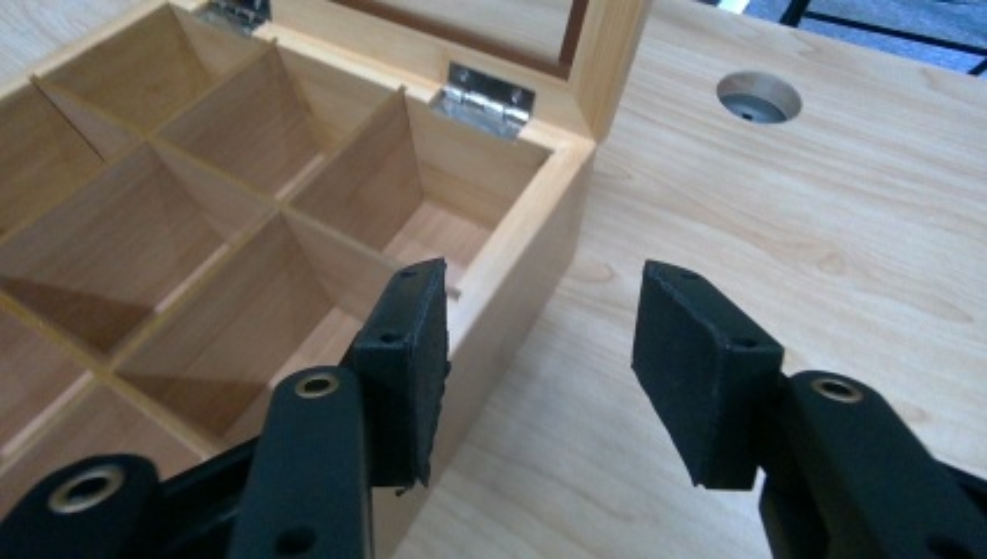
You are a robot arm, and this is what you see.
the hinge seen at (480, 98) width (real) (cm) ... 2.1
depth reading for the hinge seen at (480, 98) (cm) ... 19.6
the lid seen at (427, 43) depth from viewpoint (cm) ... 19.9
